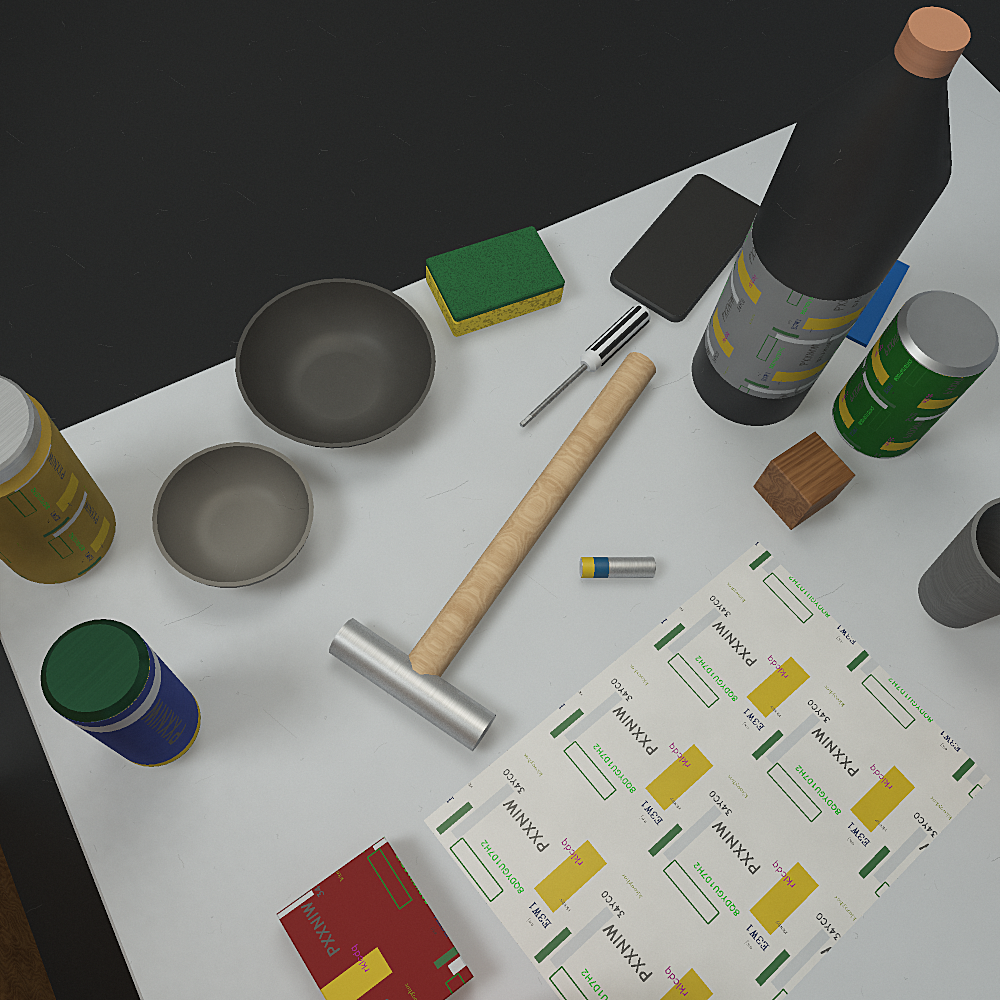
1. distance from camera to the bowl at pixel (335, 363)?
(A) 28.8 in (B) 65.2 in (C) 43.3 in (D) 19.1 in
A
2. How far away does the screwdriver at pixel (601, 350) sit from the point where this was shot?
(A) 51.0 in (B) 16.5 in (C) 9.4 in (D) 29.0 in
D
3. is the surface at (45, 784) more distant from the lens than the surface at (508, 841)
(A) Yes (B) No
A
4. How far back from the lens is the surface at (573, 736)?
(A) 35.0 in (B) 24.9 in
B
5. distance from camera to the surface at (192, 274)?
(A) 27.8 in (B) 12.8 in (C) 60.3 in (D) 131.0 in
C
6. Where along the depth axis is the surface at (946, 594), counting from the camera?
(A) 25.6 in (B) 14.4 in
A
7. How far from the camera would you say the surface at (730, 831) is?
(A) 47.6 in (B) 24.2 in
B
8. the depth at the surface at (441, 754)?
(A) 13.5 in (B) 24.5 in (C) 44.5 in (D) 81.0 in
B
